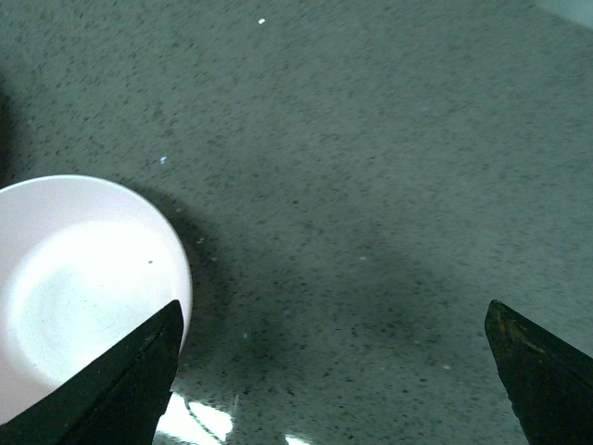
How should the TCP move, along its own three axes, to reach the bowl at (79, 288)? Left 13.2 cm, down 6.5 cm, forward 8.6 cm.
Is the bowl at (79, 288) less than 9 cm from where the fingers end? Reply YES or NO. NO.
